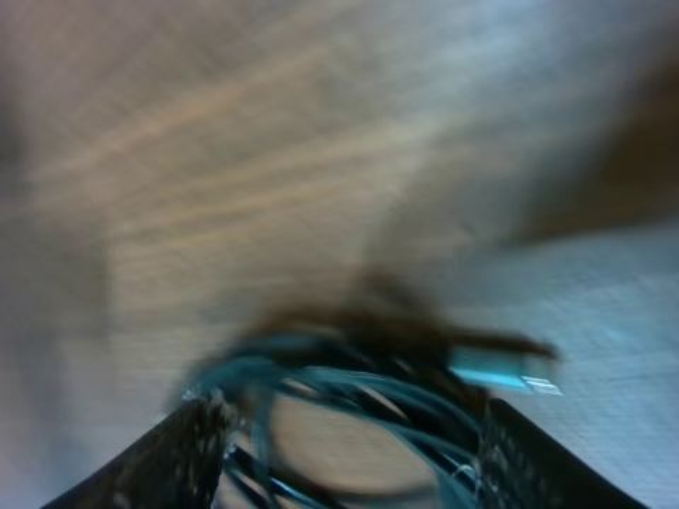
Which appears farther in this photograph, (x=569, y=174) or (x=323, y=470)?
(x=323, y=470)

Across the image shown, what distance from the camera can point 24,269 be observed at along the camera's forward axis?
0.258m

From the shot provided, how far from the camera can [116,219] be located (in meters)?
0.197

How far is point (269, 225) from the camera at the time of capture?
6.15 inches

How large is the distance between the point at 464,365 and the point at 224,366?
108 millimetres

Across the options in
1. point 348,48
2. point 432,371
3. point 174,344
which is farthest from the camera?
point 174,344

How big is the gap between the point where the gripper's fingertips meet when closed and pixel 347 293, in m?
0.061

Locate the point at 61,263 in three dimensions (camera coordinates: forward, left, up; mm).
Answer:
(236, 140, -5)

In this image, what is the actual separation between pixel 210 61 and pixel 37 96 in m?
0.096

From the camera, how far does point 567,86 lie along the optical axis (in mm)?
97

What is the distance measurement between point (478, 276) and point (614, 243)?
3.5 centimetres

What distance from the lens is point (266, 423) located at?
20.3 centimetres

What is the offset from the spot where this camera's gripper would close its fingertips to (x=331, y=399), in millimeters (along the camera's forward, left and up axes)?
(59, 6, -14)

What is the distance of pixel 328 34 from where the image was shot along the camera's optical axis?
119mm

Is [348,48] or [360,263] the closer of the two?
[348,48]

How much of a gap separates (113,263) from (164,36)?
110 mm

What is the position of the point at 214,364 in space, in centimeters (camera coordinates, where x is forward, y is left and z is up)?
(20.7, 5.6, -4.9)

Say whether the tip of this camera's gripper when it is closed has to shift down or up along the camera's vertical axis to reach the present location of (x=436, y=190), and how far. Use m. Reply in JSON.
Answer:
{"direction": "up", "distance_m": 0.052}

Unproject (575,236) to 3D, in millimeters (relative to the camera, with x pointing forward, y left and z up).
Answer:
(110, -58, 4)

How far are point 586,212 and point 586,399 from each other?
0.056 m

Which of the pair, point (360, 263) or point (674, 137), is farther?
point (360, 263)

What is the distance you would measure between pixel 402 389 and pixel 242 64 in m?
0.107

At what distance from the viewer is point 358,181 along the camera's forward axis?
0.133m

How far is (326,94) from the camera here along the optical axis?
12.6 cm

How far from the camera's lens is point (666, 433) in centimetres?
11.8

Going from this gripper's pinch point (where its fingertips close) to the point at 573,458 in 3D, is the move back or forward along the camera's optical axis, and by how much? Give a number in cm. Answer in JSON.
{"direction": "back", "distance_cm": 2.8}

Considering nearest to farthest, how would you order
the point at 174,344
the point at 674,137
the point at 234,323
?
the point at 674,137 < the point at 234,323 < the point at 174,344
